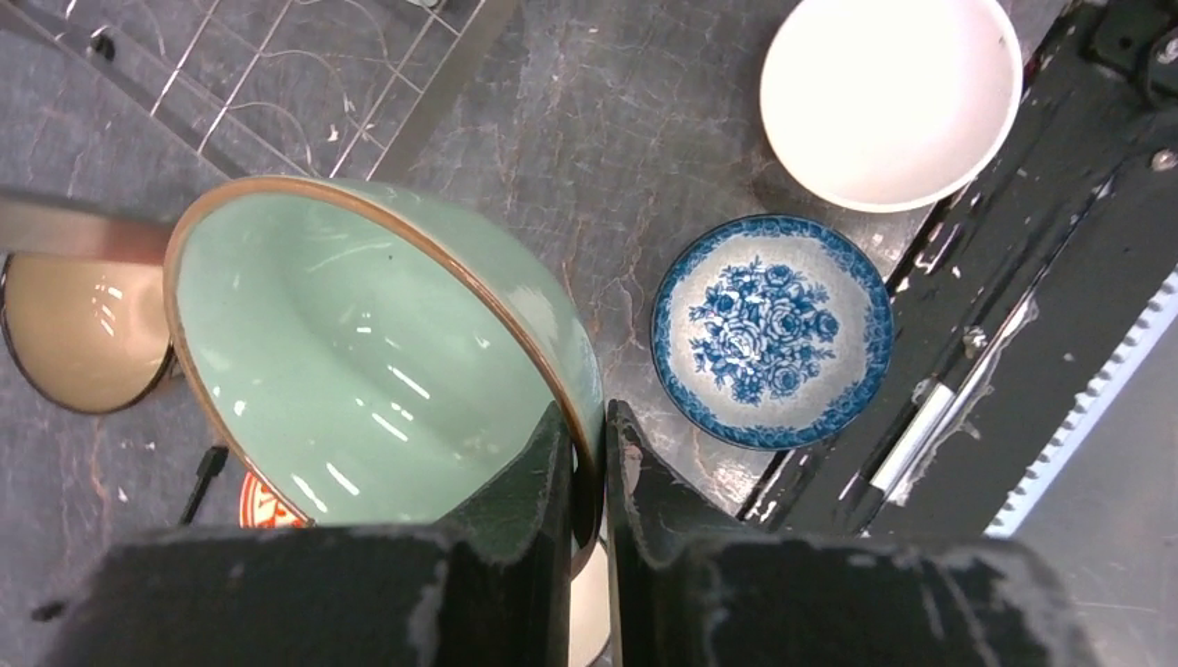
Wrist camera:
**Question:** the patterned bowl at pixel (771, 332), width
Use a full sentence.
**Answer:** The patterned bowl at pixel (771, 332) is approximately 118mm in width.

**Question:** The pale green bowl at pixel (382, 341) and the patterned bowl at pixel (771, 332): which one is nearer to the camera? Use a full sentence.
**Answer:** Comparing how far the pale green bowl at pixel (382, 341) and the patterned bowl at pixel (771, 332) are from the camera, the nearer is the pale green bowl.

